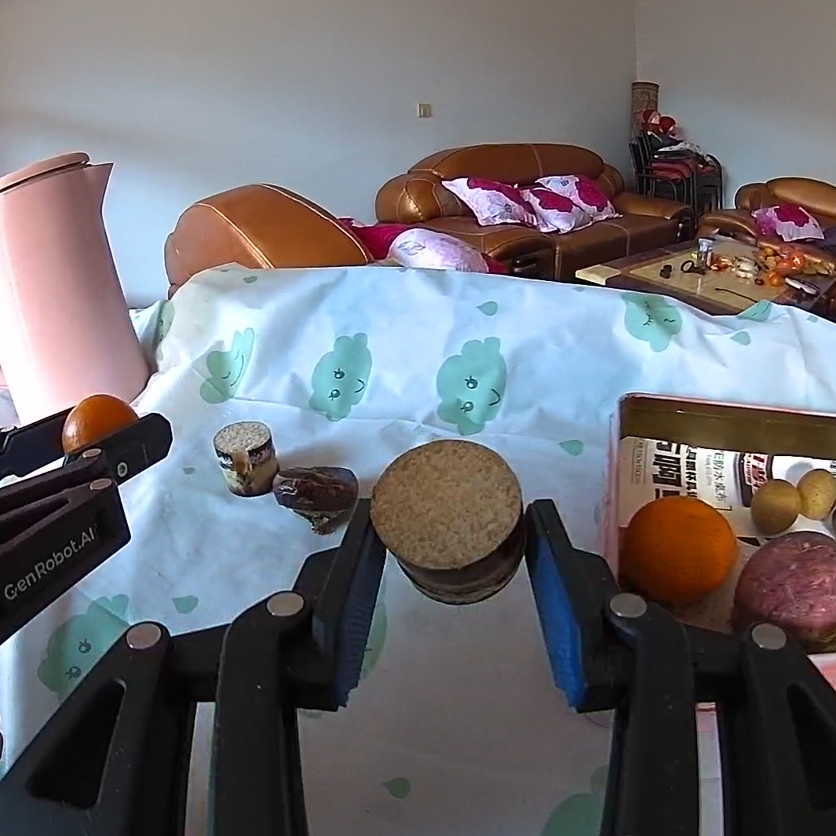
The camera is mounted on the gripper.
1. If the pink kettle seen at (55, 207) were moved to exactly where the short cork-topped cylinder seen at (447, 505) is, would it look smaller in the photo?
no
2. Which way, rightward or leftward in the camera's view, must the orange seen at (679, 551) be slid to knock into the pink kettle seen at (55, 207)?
leftward
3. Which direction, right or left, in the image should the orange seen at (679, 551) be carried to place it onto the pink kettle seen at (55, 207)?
left
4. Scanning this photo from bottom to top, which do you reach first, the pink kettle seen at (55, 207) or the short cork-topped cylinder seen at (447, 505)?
the short cork-topped cylinder
